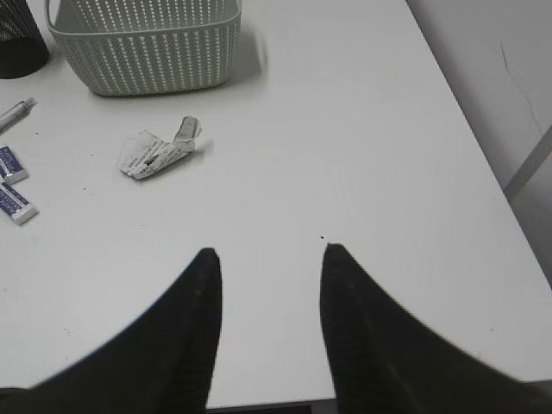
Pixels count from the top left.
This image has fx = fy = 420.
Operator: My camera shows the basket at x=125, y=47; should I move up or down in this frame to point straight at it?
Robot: Looks like up.
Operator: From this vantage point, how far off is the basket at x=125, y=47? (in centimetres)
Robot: Around 44.2 cm.
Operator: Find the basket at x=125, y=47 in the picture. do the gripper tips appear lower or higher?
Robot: The gripper tips are lower in the picture.
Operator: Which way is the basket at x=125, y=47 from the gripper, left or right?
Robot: From what I can see, left.
